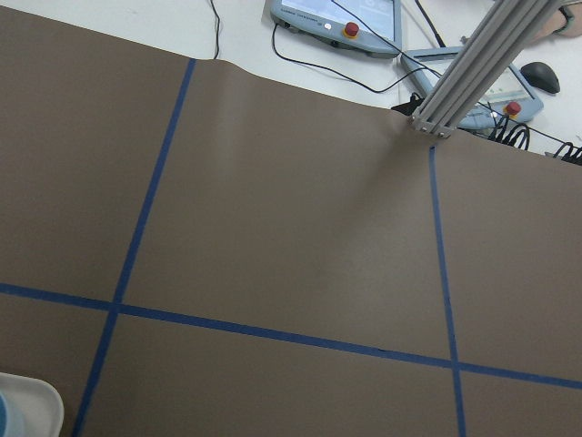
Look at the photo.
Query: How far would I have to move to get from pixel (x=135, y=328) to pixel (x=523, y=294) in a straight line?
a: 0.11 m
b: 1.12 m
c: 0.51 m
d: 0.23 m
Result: c
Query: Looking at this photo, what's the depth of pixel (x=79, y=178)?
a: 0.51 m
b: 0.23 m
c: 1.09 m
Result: a
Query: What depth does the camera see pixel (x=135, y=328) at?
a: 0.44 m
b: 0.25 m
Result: a
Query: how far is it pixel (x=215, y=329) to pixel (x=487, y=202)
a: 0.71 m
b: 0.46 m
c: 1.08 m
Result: b
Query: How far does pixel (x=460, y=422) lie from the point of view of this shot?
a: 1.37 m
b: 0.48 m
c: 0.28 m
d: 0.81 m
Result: b
